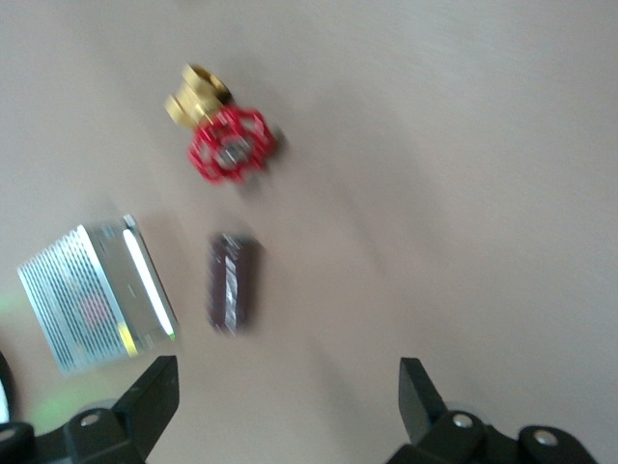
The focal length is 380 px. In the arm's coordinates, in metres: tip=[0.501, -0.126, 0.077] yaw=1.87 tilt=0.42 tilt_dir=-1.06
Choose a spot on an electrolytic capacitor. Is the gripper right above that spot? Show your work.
Electrolytic capacitor: at (232, 283)
Where the gripper would land: (348, 311)
Gap right in the picture: about -0.075 m
Gap up in the picture: about 0.016 m
Picture right, in the arm's axes = (cos(yaw), sin(yaw)) = (cos(1.87), sin(1.87)) = (-0.295, 0.956)
Picture up, in the arm's axes = (-sin(yaw), cos(yaw)) = (-0.956, -0.295)
Move = gap right * picture right + gap up * picture up = -0.075 * (-0.295, 0.956) + 0.016 * (-0.956, -0.295) = (0.007, -0.076) m
Goal = tip + move = (0.501, -0.126) + (0.007, -0.076) = (0.508, -0.202) m
Length of the move = sqrt(0.007^2 + (-0.076)^2) = 0.076 m
Lined up (within 0.02 m)? 0.076 >= 0.02, so no
